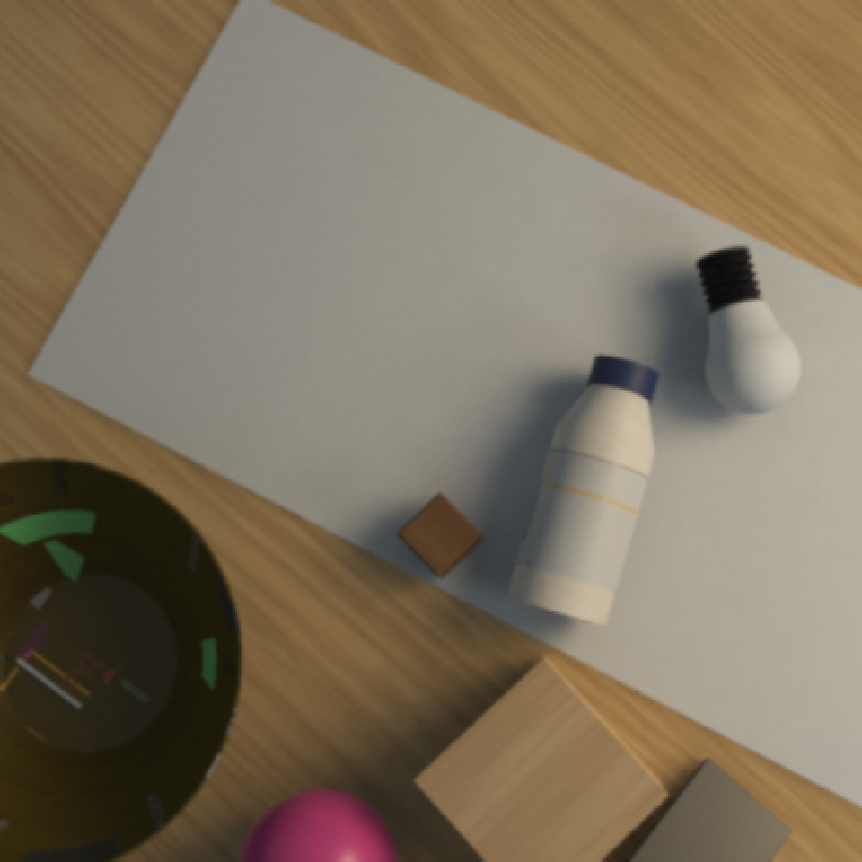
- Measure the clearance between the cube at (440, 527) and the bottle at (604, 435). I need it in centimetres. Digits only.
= 1.8
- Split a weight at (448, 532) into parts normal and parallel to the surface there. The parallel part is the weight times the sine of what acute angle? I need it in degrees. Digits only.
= 0
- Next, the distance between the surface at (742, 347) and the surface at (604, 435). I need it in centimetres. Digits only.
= 7.2
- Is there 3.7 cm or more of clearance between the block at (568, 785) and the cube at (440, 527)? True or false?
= true
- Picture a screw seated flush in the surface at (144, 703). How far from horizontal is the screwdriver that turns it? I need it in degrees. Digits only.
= 90
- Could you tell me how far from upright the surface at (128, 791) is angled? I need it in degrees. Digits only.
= 36
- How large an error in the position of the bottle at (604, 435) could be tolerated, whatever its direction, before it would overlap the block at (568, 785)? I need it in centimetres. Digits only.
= 2.0
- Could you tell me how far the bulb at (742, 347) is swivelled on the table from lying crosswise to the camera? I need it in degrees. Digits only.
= 77
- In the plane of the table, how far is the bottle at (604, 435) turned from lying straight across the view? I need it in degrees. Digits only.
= 73
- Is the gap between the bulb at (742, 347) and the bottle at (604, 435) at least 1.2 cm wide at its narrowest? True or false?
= true
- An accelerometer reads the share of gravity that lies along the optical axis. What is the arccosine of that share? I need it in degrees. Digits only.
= 10
